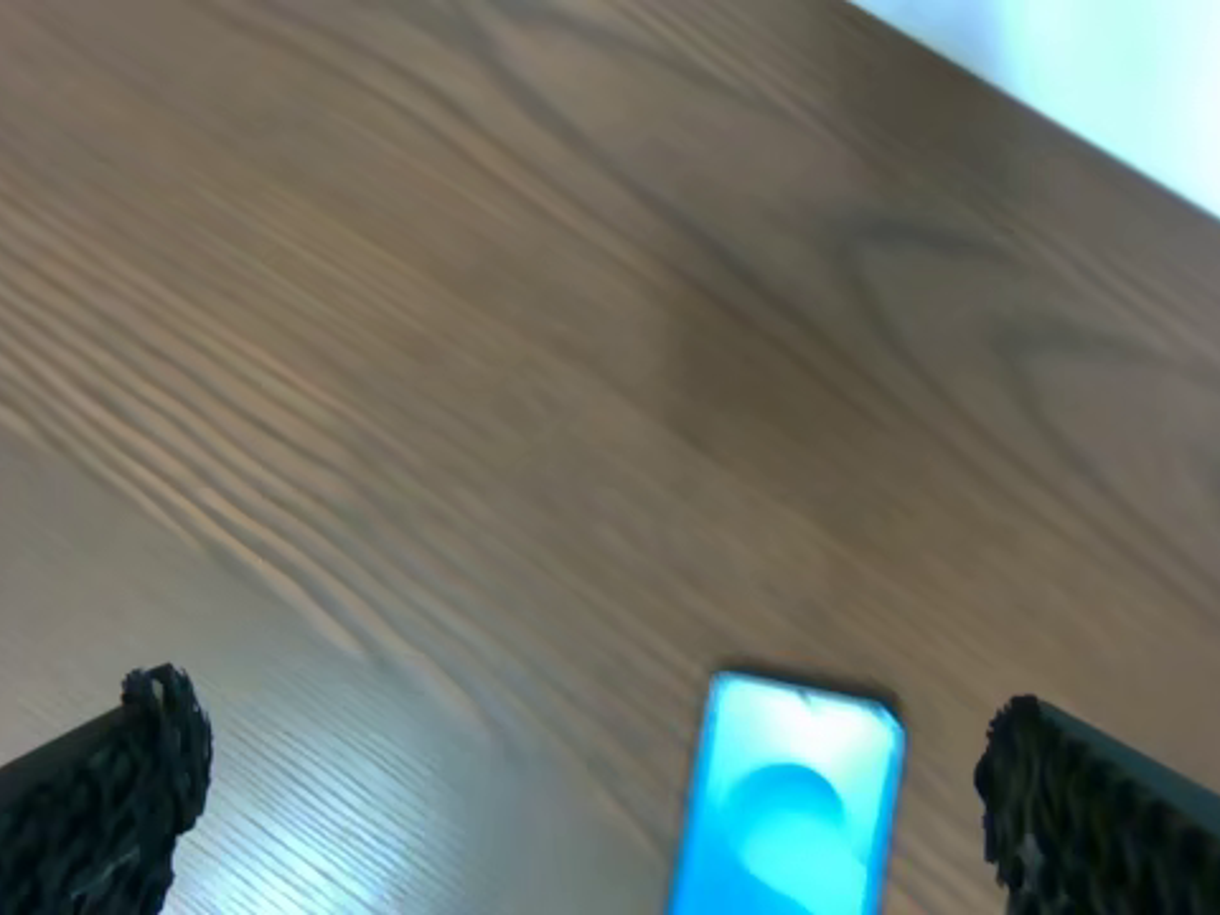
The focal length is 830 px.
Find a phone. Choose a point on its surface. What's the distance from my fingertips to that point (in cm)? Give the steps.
Where the fingertips would meet: at (584, 750), depth ≈ 9.5 cm
Phone: at (799, 763), depth ≈ 30.6 cm
Ahead = object depth − fingertip depth = 30.6 − 9.5 = 21.1 cm
Right of the fingertips ≈ 7.7 cm
Down from the fingertips ≈ 8.0 cm
Distance = √(ahead² + right² + down²) = √(21.1² + 7.7² + 8.0²) = 23.8 cm
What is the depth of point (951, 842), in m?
0.313
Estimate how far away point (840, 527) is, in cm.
33.0
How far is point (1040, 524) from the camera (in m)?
0.332
